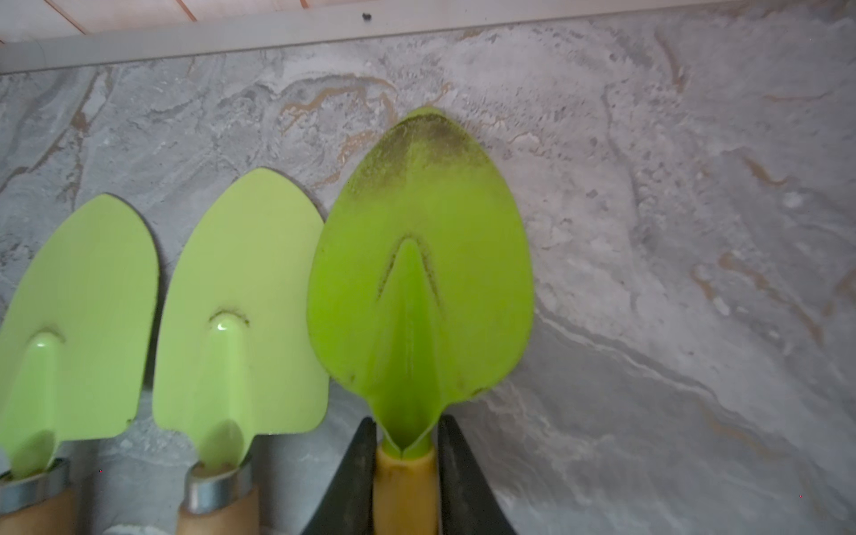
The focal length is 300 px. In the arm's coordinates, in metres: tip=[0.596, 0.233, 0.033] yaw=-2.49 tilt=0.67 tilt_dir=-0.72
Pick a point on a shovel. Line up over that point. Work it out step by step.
Shovel: pixel (76, 333)
Spot straight below the gripper: (412, 434)
Error right in the image ~ -0.131 m
Error up in the image ~ 0.028 m
Image right, in the arm's axes = (cos(yaw), sin(yaw)) = (cos(-2.49), sin(-2.49)) = (-0.795, -0.606)
Image up, in the arm's axes = (-sin(yaw), cos(yaw)) = (0.606, -0.795)
Move = error right * image right + error up * image up = -0.131 * (-0.795, -0.606) + 0.028 * (0.606, -0.795) = (0.121, 0.057) m
Goal = tip + move = (0.596, 0.233) + (0.121, 0.057) = (0.717, 0.290) m
Length of the move = sqrt(0.121**2 + 0.057**2) = 0.134 m
Lined up to begin with (within 0.02 m)? 0.134 >= 0.02, so no
